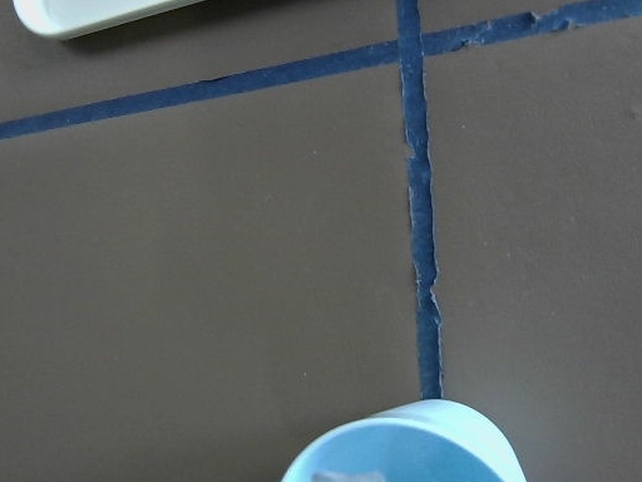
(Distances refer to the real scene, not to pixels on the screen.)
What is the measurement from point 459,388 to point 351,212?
84 millimetres

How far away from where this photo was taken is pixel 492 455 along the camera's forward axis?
175 millimetres

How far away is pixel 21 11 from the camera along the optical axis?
0.312 meters

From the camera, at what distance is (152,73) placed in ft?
0.964

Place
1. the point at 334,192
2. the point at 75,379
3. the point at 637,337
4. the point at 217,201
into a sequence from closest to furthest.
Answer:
the point at 637,337 < the point at 334,192 < the point at 217,201 < the point at 75,379

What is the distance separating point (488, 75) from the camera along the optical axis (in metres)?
0.236

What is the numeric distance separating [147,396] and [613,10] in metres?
0.262

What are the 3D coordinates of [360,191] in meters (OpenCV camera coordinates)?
(0.017, -0.021, 0.252)

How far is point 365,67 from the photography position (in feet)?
0.833

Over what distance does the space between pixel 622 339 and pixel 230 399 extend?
0.165 meters

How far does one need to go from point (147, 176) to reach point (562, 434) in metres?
0.219

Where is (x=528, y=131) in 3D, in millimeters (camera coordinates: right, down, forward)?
(81, -43, 229)

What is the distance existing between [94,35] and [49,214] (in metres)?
0.100

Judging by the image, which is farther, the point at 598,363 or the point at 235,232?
the point at 235,232

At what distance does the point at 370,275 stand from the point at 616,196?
0.098 m

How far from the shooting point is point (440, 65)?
243mm

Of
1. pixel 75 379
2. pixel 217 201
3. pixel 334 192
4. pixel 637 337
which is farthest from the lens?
pixel 75 379

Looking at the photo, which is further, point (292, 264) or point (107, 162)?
point (107, 162)

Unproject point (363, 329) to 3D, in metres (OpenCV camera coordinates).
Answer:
(0.018, 0.038, 0.248)

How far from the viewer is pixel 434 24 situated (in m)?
0.245

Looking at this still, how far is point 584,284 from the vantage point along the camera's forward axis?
220mm

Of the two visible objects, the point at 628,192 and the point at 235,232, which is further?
the point at 235,232

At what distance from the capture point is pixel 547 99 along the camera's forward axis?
0.747 ft
